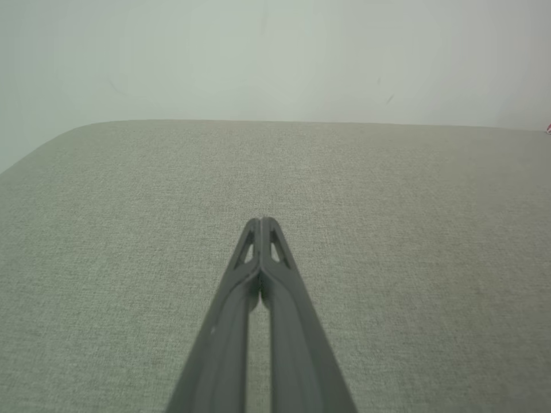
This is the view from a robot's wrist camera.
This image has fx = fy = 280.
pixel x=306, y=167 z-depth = 0.314 m.
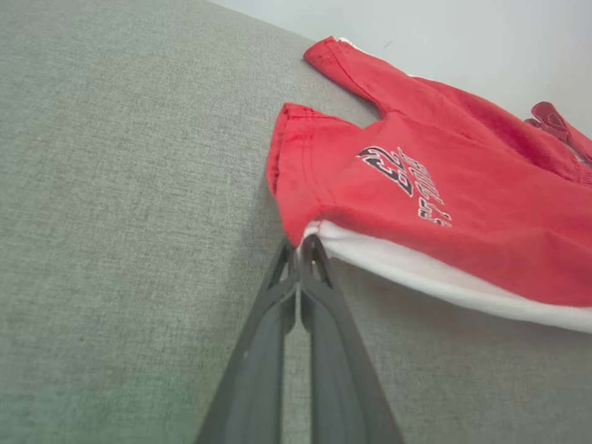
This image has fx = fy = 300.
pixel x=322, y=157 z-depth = 0.184 m.
